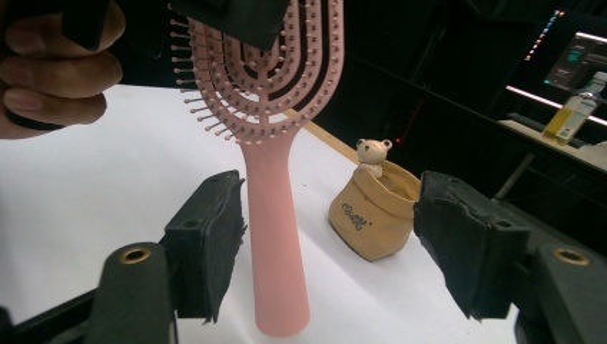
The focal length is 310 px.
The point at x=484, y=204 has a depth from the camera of 79 millimeters.
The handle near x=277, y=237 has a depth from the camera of 154 millimeters.
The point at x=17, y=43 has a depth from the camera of 134 millimeters.
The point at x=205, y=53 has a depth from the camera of 143 millimeters.
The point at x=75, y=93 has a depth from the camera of 150 millimeters.
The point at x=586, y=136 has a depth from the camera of 1236 millimeters.
